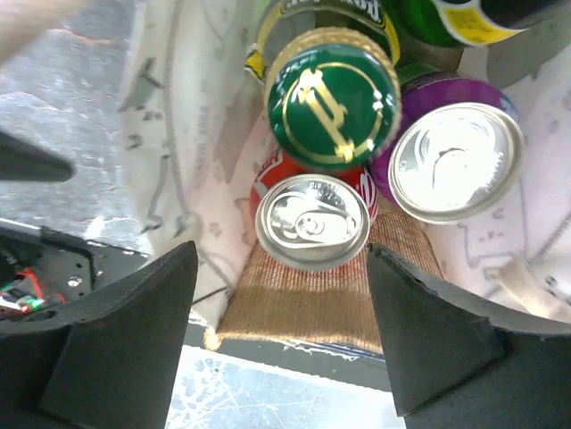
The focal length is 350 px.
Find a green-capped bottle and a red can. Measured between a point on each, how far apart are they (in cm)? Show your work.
Green-capped bottle: pixel (335, 107), depth: about 6.6 cm
Red can: pixel (312, 222), depth: about 16.4 cm
Offset in the image plane: about 2.4 cm
Depth offset = 16.4 - 6.6 = 9.8 cm
Straight-line distance = sqrt(offset in the image plane^2 + depth offset^2) = sqrt(2.4^2 + 9.8^2) = 10.1 cm
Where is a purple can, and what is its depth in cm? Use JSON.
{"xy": [455, 161], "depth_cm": 14.5}
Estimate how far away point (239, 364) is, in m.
0.40
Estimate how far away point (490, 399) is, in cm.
6.4
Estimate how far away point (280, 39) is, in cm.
11.3
